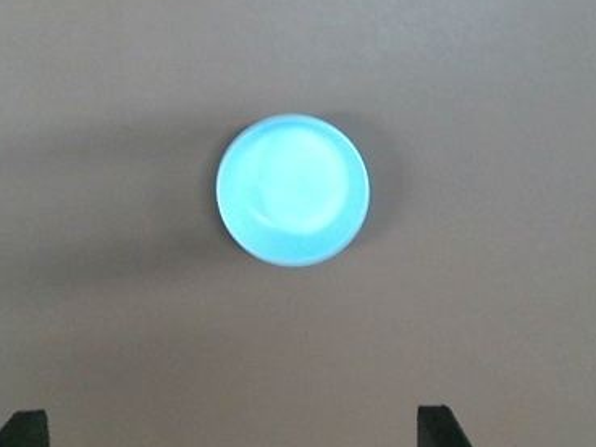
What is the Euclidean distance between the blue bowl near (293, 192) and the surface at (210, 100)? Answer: 10.5 centimetres.
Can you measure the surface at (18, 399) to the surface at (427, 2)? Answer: 51.9 centimetres.
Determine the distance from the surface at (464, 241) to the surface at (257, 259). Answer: 18.2 centimetres.
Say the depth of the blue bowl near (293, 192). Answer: 53.9 centimetres.
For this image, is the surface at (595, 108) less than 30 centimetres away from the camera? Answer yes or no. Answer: No.
